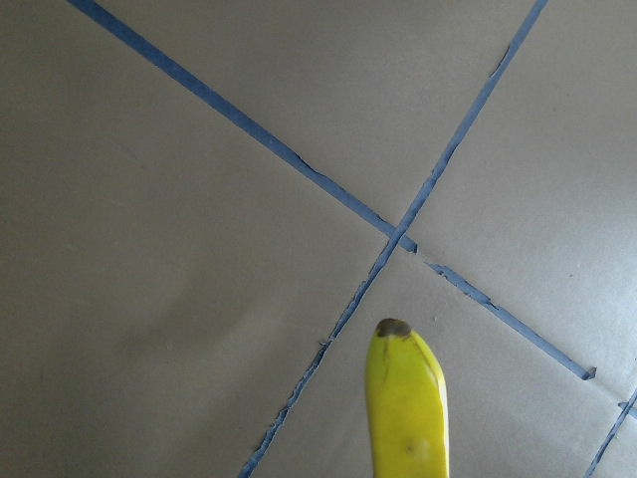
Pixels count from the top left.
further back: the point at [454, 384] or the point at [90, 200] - the point at [454, 384]
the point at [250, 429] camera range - 38 cm
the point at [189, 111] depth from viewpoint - 32 cm
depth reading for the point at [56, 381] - 32 cm
